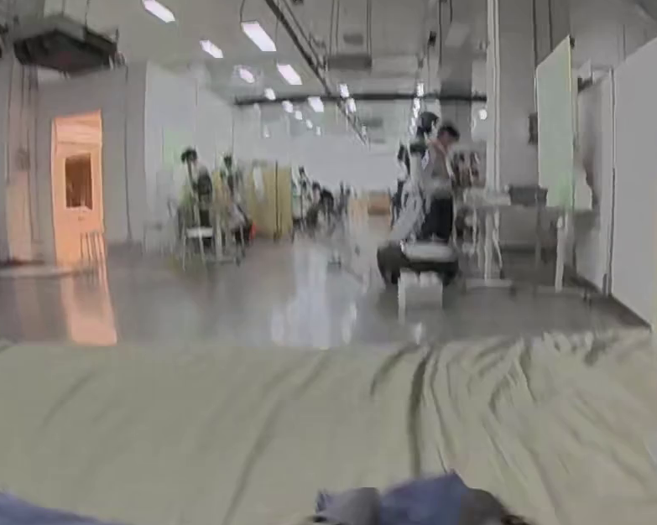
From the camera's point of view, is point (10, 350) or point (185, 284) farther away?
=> point (185, 284)
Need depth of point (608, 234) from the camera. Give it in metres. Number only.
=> 3.18
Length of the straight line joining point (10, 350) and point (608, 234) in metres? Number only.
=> 3.65
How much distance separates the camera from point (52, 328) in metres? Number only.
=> 3.42
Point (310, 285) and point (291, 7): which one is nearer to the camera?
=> point (310, 285)
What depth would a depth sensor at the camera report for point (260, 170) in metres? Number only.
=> 7.17
